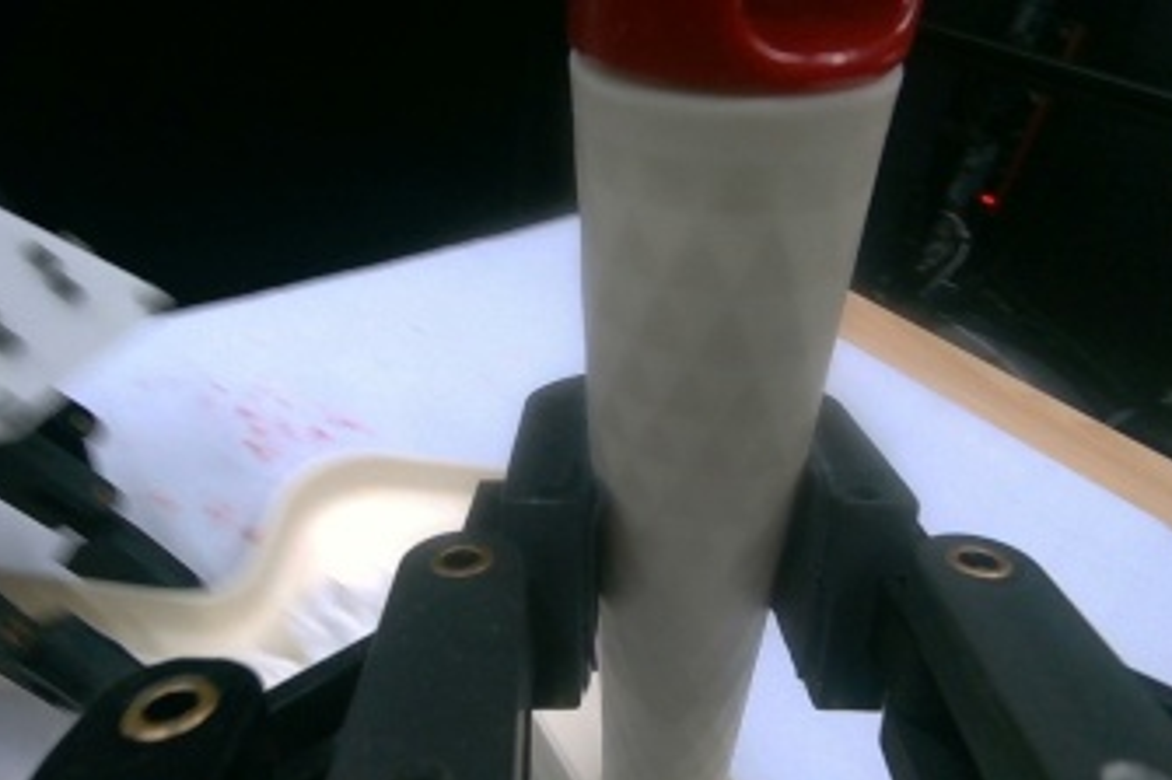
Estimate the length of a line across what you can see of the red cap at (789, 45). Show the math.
Physical span ≈ 2.4 cm
Endpoints: (575, 45), (907, 45)
Span in pixels = 907 − 575 = 332 px
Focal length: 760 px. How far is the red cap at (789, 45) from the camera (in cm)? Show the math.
Distance from the camera = focal length × physical span ÷ span in pixels = 760 × 2.4 ÷ 332 = 5.5 cm
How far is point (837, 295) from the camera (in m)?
0.068
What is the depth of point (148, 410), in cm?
32.4
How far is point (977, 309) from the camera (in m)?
1.968
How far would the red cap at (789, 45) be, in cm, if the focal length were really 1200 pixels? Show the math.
Distance from the camera = focal length × physical span ÷ span in pixels = 1200 × 2.4 ÷ 332 = 8.7 cm
